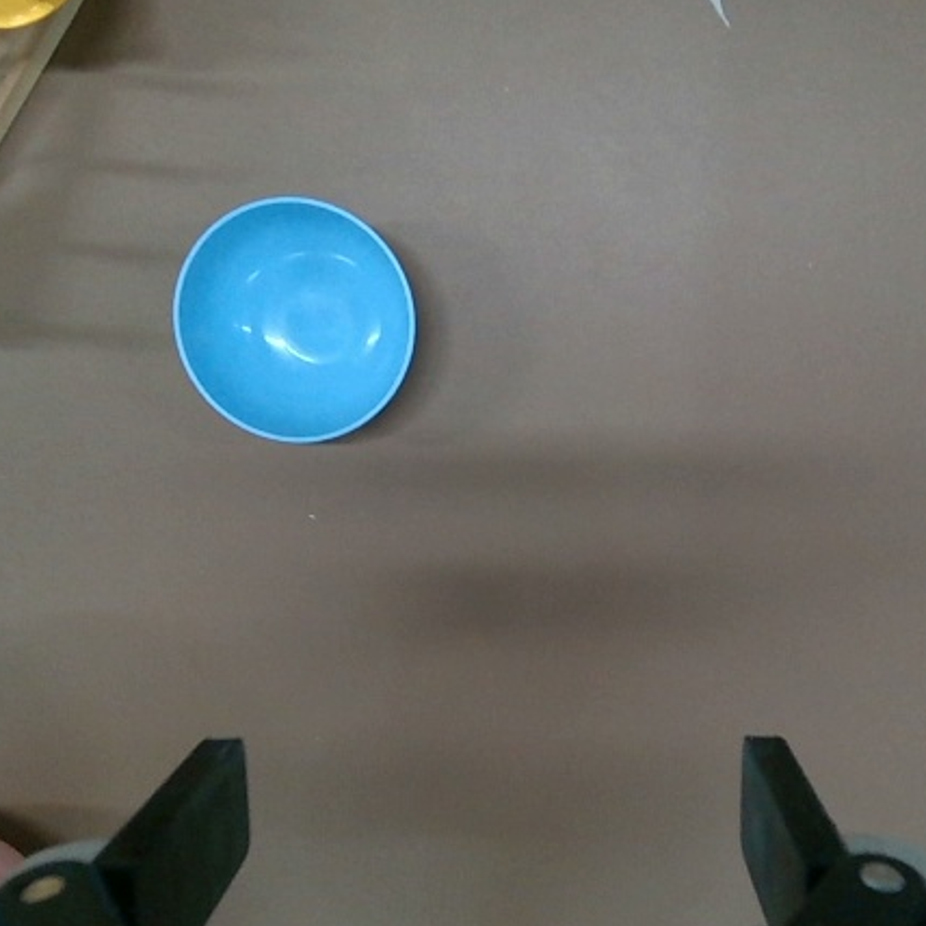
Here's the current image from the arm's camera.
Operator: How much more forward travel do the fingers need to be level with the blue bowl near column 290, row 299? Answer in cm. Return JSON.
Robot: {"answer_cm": 34.6}
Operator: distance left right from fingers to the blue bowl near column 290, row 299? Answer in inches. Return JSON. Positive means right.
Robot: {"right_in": -5.7}
